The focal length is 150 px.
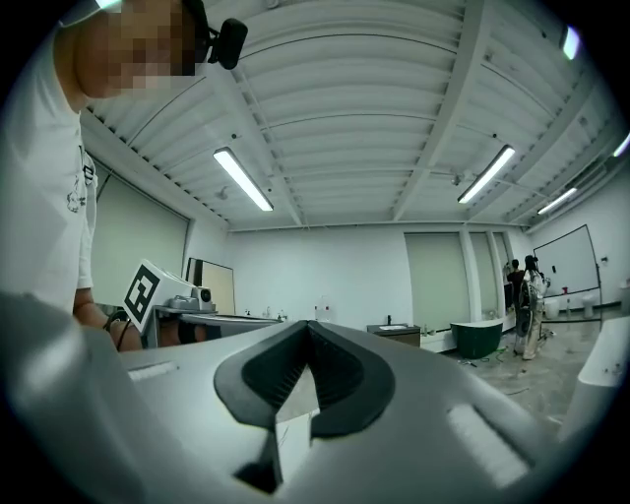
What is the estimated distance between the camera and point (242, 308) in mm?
3080

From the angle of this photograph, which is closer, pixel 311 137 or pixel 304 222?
pixel 311 137

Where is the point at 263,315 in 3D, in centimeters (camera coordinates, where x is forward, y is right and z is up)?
(295.3, -107.1, -142.3)

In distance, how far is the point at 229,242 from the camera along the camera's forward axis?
11.978 feet

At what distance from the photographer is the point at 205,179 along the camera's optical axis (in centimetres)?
201.8

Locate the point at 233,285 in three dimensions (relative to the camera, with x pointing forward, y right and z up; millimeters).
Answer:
(3276, -1908, -882)

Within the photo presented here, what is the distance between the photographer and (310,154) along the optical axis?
169.3 centimetres

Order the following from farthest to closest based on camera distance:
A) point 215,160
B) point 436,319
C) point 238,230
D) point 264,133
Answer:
point 238,230 > point 436,319 > point 215,160 > point 264,133

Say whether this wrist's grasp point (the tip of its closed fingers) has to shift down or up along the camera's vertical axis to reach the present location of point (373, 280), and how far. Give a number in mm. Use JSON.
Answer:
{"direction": "down", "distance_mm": 552}

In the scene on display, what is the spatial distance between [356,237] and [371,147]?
1.861 meters

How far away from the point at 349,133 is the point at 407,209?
2.115 meters

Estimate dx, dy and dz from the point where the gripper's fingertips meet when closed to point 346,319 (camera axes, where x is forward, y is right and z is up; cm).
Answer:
(253.9, 65.2, -128.6)

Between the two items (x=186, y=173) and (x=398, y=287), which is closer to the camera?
(x=186, y=173)

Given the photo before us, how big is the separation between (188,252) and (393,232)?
4298 mm

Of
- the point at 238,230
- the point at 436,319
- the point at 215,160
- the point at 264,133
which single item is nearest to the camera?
the point at 264,133

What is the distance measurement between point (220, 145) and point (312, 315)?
3.152m

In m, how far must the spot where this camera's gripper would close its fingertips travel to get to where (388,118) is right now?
1.915

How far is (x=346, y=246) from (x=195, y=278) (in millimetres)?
3116

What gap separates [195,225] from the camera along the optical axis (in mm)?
2649

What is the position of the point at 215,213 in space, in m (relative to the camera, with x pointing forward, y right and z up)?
(3.080, -2.306, 0.854)

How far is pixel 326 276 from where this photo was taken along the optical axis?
9.734 feet

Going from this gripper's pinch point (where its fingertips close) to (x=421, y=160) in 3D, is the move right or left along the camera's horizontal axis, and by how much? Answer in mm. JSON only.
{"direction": "right", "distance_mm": 1411}

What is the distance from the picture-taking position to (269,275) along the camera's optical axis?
3194mm

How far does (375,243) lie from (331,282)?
4.020ft

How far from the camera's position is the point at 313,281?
9.796 feet

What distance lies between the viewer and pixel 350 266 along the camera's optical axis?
2933 mm

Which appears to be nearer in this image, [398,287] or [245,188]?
[245,188]
